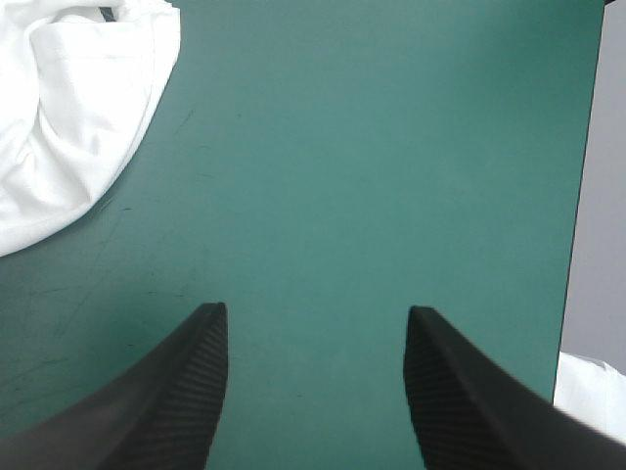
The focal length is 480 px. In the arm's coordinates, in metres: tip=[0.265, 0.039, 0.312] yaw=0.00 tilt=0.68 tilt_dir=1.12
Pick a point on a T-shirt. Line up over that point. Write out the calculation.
T-shirt: pixel (68, 128)
Spot straight below the gripper: (199, 331)
Gap right in the picture ~ -0.097 m
Gap up in the picture ~ 0.130 m
Picture right, in the arm's axes = (cos(yaw), sin(yaw)) = (cos(0.00), sin(0.00)) = (1.000, 0.000)
Picture up, in the arm's axes = (-sin(yaw), cos(yaw)) = (0.000, 1.000)
Move = gap right * picture right + gap up * picture up = -0.097 * (1.000, 0.000) + 0.130 * (0.000, 1.000) = (-0.097, 0.130) m
Goal = tip + move = (0.265, 0.039) + (-0.097, 0.130) = (0.168, 0.169) m
Distance to move = sqrt((-0.097)**2 + 0.130**2) = 0.162 m
Lined up before moving (within 0.02 m)? 0.162 >= 0.02, so no
